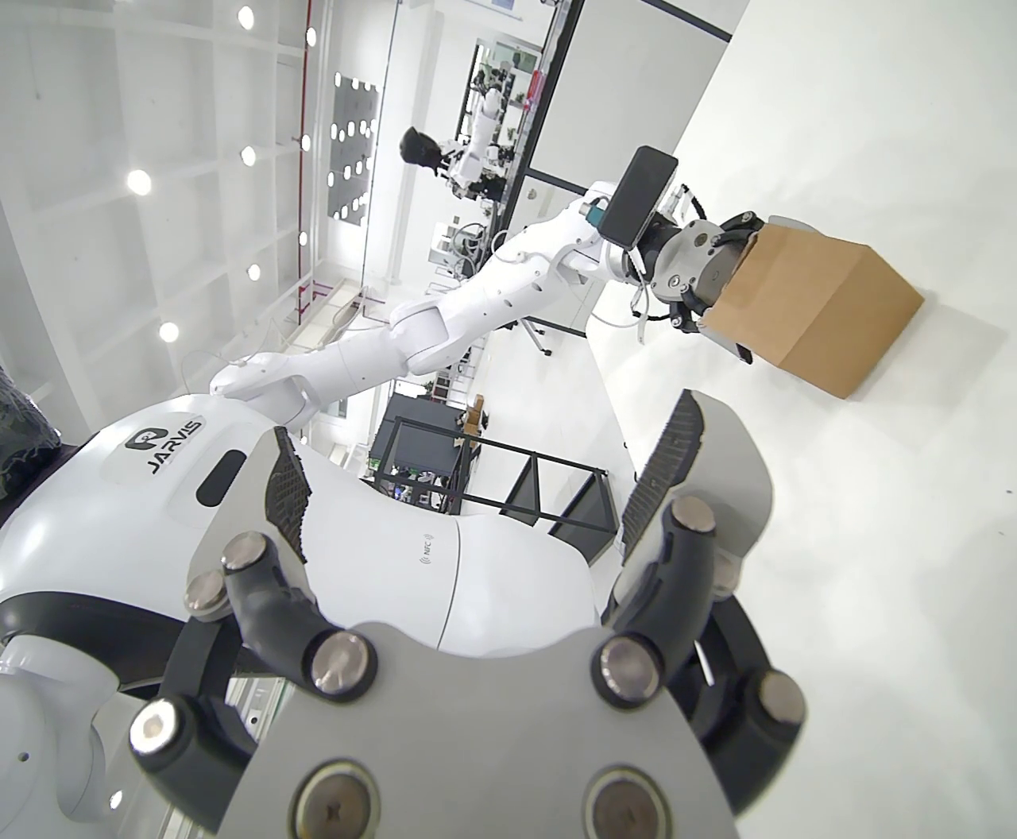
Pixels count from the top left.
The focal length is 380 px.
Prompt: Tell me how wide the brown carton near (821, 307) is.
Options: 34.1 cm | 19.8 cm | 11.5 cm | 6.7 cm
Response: 11.5 cm

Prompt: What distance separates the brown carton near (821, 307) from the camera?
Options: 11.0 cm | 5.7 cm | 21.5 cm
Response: 21.5 cm

